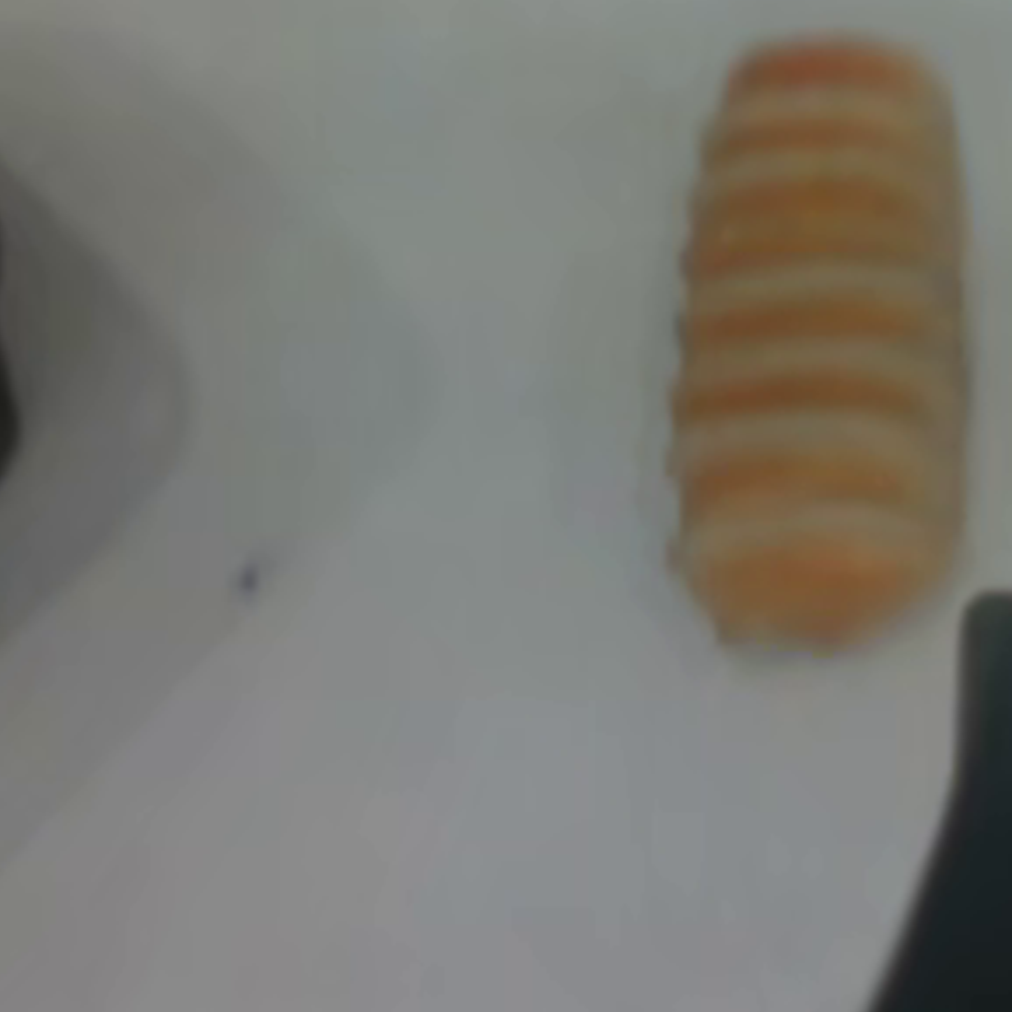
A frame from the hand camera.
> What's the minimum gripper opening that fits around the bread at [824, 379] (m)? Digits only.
0.060
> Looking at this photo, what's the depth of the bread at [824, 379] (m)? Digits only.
0.443
